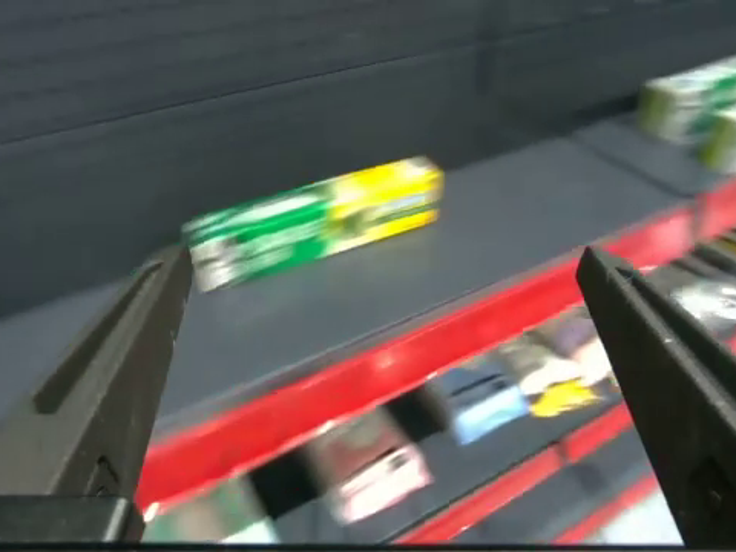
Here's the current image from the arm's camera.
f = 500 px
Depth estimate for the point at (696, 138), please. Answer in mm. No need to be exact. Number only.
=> 523
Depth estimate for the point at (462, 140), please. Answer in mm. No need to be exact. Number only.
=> 537
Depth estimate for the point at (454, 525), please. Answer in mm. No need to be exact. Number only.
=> 663
